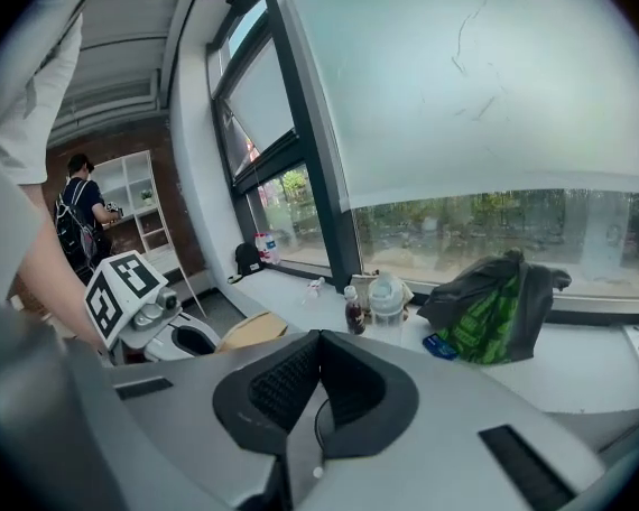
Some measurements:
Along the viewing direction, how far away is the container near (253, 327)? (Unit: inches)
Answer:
8.4 inches
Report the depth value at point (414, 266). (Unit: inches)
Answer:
25.3 inches
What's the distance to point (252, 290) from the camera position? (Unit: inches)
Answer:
39.5 inches
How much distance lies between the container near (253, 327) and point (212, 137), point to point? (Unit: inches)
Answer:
59.4 inches
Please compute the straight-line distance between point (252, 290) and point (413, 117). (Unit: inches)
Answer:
44.5 inches
